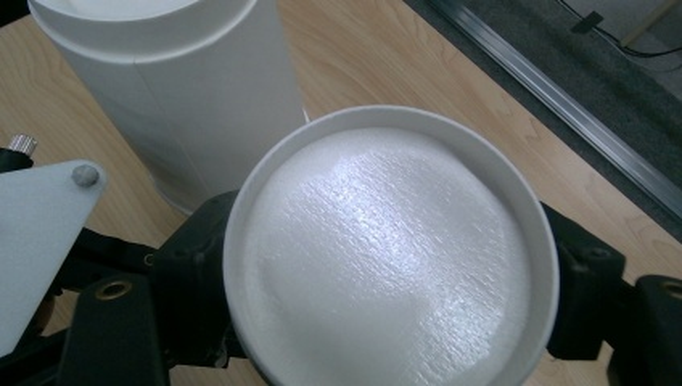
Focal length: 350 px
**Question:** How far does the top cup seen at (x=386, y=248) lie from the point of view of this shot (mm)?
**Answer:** About 74 mm from the camera.

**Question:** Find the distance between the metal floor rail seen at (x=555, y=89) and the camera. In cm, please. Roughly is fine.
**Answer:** Its depth is about 120 cm.

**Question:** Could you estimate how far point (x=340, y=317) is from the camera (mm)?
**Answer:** Maybe 68 mm.

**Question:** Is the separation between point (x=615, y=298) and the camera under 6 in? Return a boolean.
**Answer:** True

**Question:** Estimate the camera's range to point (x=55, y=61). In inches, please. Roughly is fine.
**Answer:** 14 in or so.

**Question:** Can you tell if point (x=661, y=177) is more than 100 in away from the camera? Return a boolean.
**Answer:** False

